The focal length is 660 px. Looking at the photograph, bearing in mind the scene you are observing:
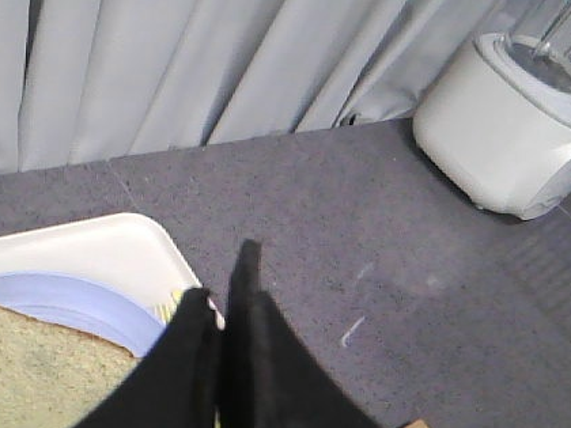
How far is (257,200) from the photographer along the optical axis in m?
0.729

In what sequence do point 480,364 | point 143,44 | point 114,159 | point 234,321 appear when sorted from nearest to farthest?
1. point 234,321
2. point 143,44
3. point 114,159
4. point 480,364

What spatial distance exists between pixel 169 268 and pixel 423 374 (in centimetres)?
26.6

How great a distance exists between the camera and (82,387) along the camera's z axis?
41.9 cm

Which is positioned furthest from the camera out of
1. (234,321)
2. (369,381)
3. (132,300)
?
(369,381)

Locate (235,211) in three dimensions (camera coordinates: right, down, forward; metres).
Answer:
(-0.052, -0.003, 0.700)

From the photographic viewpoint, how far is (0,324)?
0.415 m

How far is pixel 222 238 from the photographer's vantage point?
0.661m

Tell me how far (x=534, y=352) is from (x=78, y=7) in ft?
1.956

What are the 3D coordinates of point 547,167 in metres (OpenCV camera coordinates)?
(0.321, -0.058, 0.853)

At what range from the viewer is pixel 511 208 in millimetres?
903

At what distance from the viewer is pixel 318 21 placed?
71.1 cm

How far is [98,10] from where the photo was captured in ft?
1.682

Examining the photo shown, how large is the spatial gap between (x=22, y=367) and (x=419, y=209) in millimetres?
577

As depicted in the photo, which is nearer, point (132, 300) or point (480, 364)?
point (132, 300)

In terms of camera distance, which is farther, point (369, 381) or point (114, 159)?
point (114, 159)

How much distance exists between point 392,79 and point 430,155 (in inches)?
4.65

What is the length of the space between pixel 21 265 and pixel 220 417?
456 millimetres

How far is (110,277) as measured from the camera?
0.560m

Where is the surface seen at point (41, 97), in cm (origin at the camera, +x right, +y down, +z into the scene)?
(-20.2, -9.7, 53.8)

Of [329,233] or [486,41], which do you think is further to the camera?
[486,41]

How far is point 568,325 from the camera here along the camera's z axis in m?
0.837

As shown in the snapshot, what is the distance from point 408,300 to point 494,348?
0.341 ft
